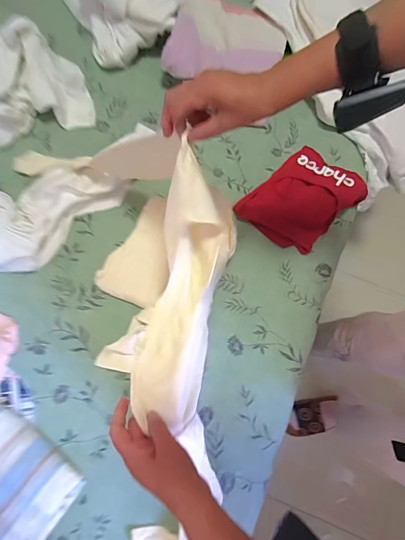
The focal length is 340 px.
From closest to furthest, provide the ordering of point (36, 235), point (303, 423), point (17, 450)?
point (17, 450) → point (36, 235) → point (303, 423)

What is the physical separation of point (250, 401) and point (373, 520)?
0.806 meters

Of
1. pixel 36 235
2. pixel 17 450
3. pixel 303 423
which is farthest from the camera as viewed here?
pixel 303 423

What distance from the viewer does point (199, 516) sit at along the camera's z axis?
316 mm

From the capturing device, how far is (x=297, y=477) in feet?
3.813

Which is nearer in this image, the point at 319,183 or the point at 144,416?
the point at 144,416

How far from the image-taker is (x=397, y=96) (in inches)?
14.53

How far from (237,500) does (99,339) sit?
0.418 m

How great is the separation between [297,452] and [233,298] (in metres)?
0.802

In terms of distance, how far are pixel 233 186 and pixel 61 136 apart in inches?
16.73

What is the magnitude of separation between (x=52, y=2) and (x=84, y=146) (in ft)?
1.495

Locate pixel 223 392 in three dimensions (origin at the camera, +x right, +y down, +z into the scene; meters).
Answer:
(0.042, 0.253, 0.700)

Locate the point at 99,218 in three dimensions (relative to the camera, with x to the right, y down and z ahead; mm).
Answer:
(-236, -115, 782)

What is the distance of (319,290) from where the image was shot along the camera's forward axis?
0.761 meters

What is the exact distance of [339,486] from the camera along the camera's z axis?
115.4 cm

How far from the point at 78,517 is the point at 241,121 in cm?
73.8

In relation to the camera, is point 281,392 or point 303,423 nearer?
point 281,392

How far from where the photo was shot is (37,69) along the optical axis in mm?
772

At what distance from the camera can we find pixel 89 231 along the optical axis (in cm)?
77.7

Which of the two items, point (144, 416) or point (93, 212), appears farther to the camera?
point (93, 212)

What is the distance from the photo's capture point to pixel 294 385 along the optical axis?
0.719 meters

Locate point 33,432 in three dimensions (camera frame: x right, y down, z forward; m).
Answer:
(-0.335, 0.323, 0.652)

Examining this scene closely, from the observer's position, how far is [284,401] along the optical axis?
70.8 centimetres
